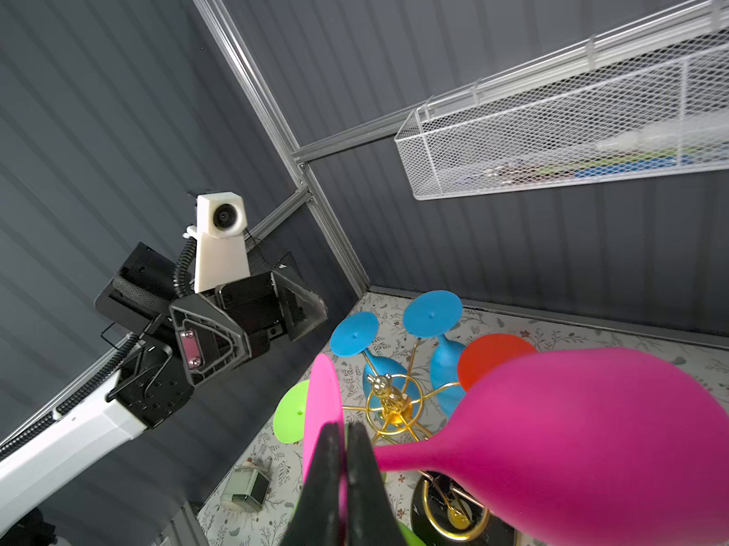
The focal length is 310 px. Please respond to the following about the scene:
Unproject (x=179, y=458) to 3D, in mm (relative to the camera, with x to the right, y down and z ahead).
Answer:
(-441, 413, 708)

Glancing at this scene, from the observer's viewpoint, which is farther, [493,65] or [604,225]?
[604,225]

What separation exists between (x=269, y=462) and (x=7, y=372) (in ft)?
1.702

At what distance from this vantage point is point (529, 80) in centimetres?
43.8

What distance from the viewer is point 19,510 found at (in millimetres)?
276

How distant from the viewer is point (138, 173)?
23.93 inches

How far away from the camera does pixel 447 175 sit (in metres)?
0.483

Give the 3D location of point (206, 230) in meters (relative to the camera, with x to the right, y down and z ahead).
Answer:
(-0.130, -0.033, 0.241)

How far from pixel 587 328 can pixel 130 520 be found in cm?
102.9

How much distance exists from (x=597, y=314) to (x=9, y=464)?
2.928 feet

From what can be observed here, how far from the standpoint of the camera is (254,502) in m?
0.622

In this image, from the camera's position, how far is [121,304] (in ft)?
0.904

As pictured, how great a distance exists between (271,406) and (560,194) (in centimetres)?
84.3

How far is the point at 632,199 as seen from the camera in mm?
488

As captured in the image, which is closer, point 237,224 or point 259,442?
point 237,224

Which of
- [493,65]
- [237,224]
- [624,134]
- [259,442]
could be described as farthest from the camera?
[259,442]

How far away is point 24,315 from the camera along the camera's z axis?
0.503 metres
